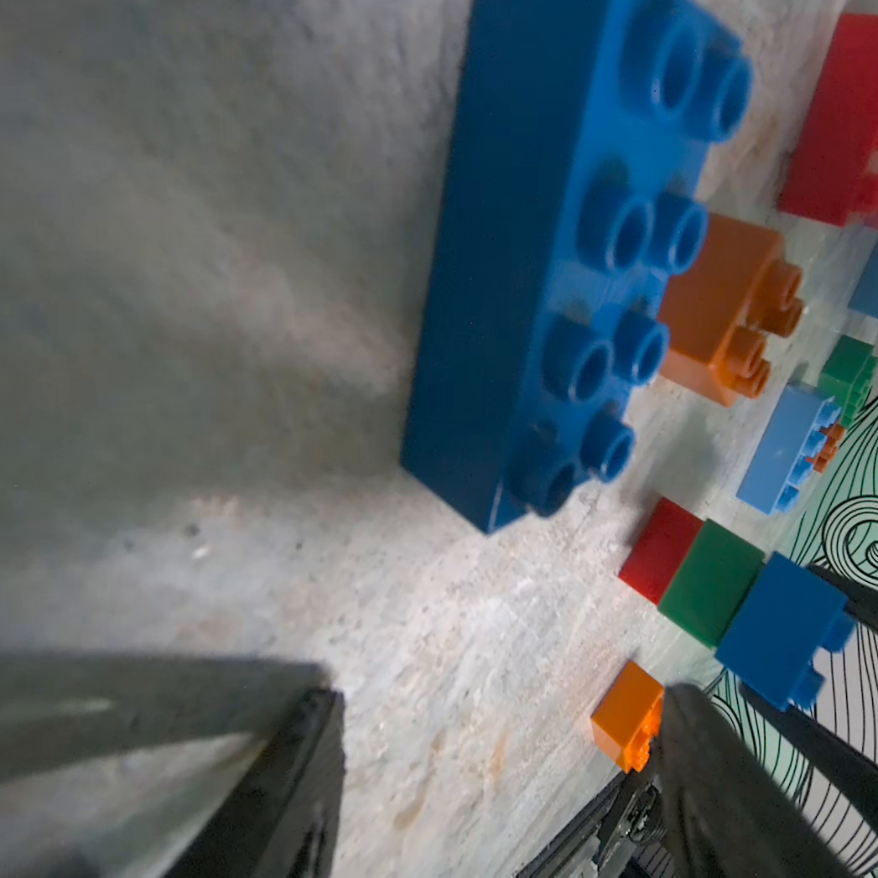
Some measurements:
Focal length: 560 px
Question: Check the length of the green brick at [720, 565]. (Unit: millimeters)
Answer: ~31 millimetres.

